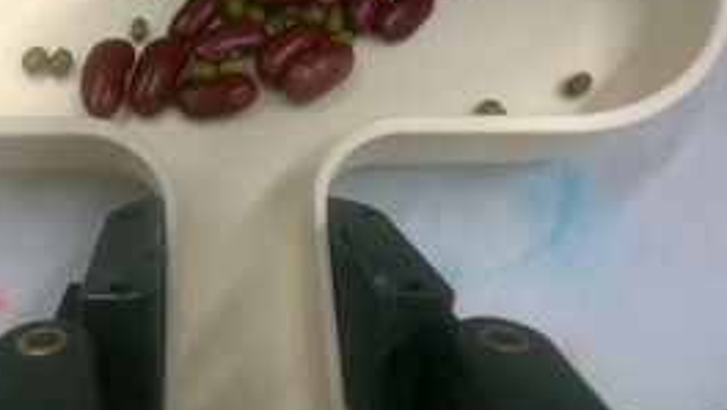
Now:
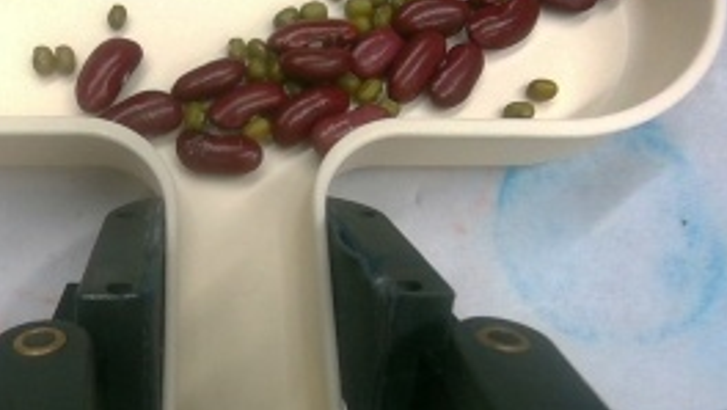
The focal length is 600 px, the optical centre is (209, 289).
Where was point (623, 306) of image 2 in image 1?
[485, 241]
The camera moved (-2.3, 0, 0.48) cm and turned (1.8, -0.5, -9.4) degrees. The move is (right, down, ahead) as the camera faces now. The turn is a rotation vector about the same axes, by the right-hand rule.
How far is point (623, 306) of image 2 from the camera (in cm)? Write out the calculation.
Match in image 1: (485, 241)
Lens distortion: small
Without the rotation = (485, 241) rotated by (-1.8, 0.5, 9.4) degrees = (494, 306)
Disparity in x = 494 − 623 = -129 px
Pixels from centre = 494 − 209 = 285 px
Depth = (focal length × move right − pixels from centre × move ahead) / disparity = (600 × (-2.3) − 285 × 0.48) / (-129) = (-1380 − 136.8) / (-129) = -1516.8 / (-129) = 11.8 cm
